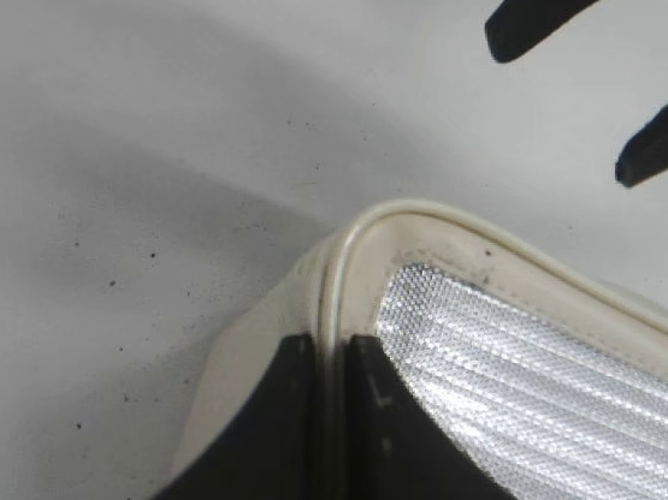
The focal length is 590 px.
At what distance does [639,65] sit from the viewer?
23.9 centimetres

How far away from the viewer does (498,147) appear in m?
0.219

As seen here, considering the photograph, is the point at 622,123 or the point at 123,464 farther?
the point at 622,123

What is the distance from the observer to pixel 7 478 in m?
0.163

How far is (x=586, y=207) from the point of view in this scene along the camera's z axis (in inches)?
8.89

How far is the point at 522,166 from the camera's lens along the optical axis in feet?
0.724

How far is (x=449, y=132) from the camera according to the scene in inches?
8.44

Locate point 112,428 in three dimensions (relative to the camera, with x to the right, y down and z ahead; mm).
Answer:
(-63, 51, 171)

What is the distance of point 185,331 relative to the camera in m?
0.180

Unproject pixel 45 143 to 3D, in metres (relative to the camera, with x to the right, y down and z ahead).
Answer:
(-0.087, -0.032, 0.176)

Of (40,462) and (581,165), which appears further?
(581,165)

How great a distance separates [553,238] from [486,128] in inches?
1.87

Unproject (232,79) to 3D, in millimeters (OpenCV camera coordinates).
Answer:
(-34, -57, 193)

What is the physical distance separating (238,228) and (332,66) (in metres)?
0.067

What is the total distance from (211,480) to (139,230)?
0.122 meters

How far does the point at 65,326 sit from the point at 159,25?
9.9 cm

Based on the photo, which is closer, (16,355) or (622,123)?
(16,355)

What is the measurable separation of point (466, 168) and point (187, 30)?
4.25 inches

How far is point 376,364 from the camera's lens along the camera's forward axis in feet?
0.340

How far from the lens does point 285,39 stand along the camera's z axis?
199mm

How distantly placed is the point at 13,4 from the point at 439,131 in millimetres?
145
